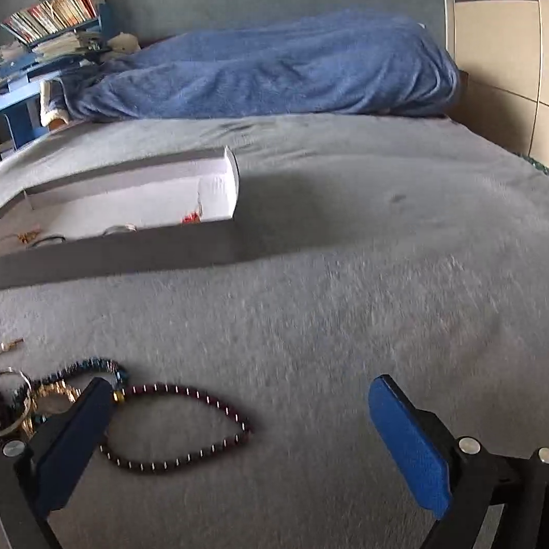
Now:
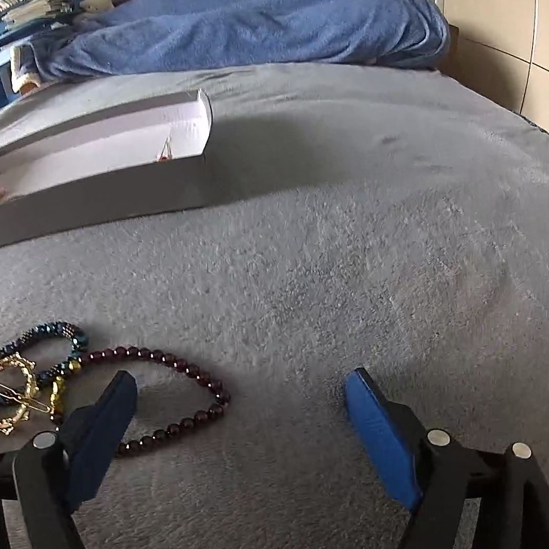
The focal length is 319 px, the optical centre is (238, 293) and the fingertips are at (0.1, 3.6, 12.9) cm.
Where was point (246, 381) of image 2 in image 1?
[267, 416]
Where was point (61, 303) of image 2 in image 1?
[104, 342]
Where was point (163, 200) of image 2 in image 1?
[194, 256]
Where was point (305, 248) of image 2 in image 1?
[319, 304]
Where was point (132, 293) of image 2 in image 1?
[169, 337]
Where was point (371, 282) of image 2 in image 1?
[375, 334]
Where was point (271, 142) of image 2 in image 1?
[291, 200]
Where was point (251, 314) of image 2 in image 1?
[272, 360]
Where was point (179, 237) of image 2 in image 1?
[209, 290]
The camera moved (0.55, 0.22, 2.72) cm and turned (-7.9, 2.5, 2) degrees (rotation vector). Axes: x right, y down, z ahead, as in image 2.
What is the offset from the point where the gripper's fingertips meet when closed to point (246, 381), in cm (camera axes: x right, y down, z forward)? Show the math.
Same point in image 1: (267, 416)
Lens distortion: too large to triangulate
Depth ~ 11.8 cm
Right of the camera = (x - centre x) * depth / focal length = (246 - 238) * 11.8 / 319 = 0.3 cm
Down from the camera = (y - centre y) * depth / focal length = (381 - 293) * 11.8 / 319 = 3.3 cm
Offset = (right, down, depth) - fingertips = (0.3, 3.3, 11.8) - (0.1, 3.6, 12.9) = (0.2, -0.3, -1.1) cm
Between the fingers? yes
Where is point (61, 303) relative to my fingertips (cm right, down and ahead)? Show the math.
Same point in image 1: (104, 342)
Lens distortion: too large to triangulate
Depth ~ 15.3 cm
Right of the camera ~ -9.5 cm
Down from the camera ~ 0.5 cm
Offset = (right, down, depth) - fingertips = (-9.5, 0.5, 15.3) - (0.1, 3.6, 12.9) = (-9.6, -3.1, 2.4) cm
Between the fingers? no
